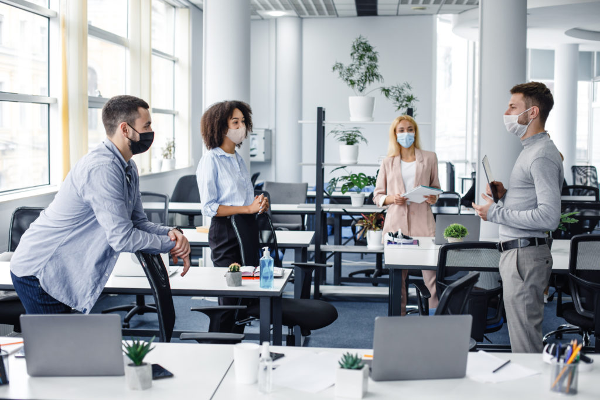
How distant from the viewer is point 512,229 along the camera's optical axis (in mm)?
2916

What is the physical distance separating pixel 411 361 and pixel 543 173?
4.41 feet

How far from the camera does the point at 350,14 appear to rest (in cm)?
1055

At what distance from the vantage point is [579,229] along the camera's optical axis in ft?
18.5

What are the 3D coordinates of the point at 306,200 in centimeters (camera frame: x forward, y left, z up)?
(812, -9, -1)

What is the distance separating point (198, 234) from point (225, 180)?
4.64 ft

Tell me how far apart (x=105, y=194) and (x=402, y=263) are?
2.00 meters

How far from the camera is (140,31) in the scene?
24.0 ft

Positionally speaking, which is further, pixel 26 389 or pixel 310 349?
pixel 310 349

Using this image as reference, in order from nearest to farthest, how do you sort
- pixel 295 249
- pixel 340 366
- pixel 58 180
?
pixel 340 366 < pixel 295 249 < pixel 58 180

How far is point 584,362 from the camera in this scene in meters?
2.01

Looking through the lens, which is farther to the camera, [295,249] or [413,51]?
[413,51]

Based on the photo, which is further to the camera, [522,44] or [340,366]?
[522,44]

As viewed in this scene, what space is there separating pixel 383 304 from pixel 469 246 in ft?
8.29

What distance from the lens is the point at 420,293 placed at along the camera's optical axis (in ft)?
11.4

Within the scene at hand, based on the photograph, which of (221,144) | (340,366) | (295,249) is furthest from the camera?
(295,249)

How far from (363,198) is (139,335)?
238 cm

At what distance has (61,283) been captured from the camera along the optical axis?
2395 mm

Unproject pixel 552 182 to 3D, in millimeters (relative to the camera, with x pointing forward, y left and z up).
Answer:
(2766, -1164, 81)

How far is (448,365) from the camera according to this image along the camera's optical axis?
1.89 m

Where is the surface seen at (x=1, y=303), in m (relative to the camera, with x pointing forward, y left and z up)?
(3.59, 1.79, -0.62)

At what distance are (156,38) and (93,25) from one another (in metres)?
2.15

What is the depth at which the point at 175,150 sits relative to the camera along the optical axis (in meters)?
9.30
